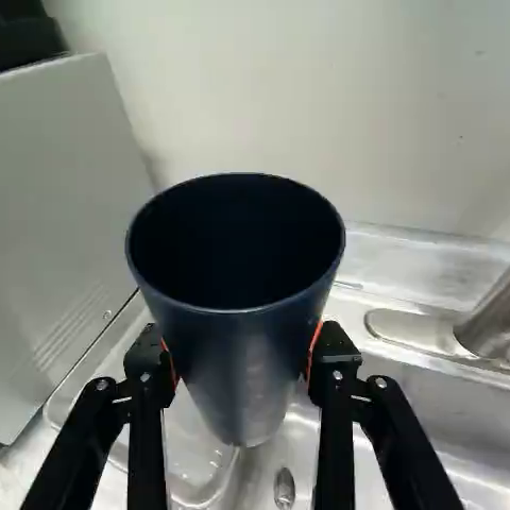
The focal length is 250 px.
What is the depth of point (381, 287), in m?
0.410
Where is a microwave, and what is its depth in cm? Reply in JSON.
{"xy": [6, 234], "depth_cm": 23.0}
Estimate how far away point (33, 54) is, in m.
0.248
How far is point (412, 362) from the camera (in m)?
0.327
